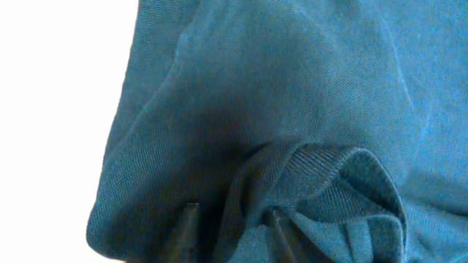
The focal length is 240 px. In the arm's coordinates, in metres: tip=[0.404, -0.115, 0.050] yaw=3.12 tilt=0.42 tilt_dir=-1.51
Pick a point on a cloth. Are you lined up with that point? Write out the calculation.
Cloth: at (293, 109)
Where the gripper would land: (236, 182)
Error right in the picture ~ 0.027 m
Error up in the picture ~ 0.044 m
Picture right, in the arm's axes = (cos(yaw), sin(yaw)) = (cos(3.12), sin(3.12)) = (-1.000, 0.022)
Picture up, in the arm's axes = (-sin(yaw), cos(yaw)) = (-0.022, -1.000)
Move = error right * picture right + error up * picture up = 0.027 * (-1.000, 0.022) + 0.044 * (-0.022, -1.000) = (-0.028, -0.043) m
New position = tip + move = (0.404, -0.115) + (-0.028, -0.043) = (0.376, -0.158) m
Length of the move = sqrt((-0.028)**2 + (-0.043)**2) = 0.051 m
Lined up (within 0.02 m)? 0.051 >= 0.02, so no
